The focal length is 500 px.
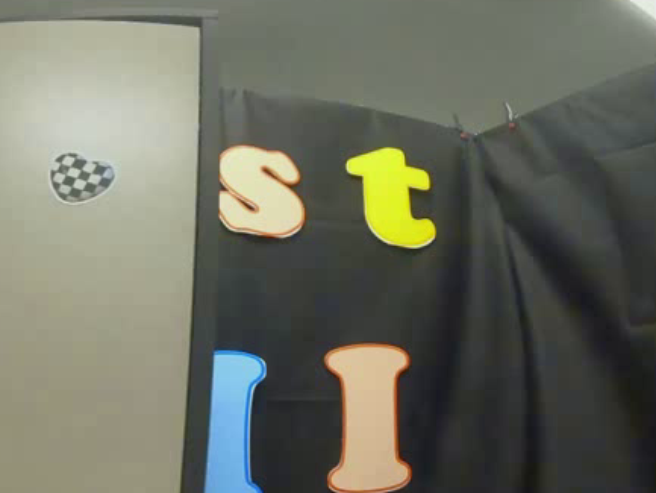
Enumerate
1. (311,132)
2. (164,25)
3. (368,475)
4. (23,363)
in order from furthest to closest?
1. (311,132)
2. (368,475)
3. (164,25)
4. (23,363)

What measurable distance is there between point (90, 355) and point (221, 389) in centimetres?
46.7

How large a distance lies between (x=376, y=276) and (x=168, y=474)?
2.346ft

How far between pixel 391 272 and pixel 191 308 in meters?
0.682

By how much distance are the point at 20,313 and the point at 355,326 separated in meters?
0.662

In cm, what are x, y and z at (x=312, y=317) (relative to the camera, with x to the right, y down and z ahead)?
(-2.6, 14.0, 84.3)

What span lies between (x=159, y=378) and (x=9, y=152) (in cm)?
22.6

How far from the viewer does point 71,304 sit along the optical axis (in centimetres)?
27.7

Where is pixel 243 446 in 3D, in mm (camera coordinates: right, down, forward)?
(-118, 342, 667)

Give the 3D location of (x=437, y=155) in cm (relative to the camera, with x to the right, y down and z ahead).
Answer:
(28.5, -26.4, 118.9)

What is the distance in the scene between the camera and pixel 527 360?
86.6cm

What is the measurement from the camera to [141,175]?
1.099ft

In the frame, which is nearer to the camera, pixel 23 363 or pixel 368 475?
pixel 23 363

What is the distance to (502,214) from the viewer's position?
1072 millimetres

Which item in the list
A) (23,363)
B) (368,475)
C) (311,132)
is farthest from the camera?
(311,132)

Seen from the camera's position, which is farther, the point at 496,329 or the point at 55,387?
the point at 496,329

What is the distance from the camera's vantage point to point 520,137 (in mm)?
1113

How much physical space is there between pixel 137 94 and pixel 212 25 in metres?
0.140

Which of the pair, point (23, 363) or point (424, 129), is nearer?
point (23, 363)

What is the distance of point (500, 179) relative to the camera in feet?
3.650

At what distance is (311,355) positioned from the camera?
0.803 meters

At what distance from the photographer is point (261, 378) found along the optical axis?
0.741 m

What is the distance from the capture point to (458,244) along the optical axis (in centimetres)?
105.1
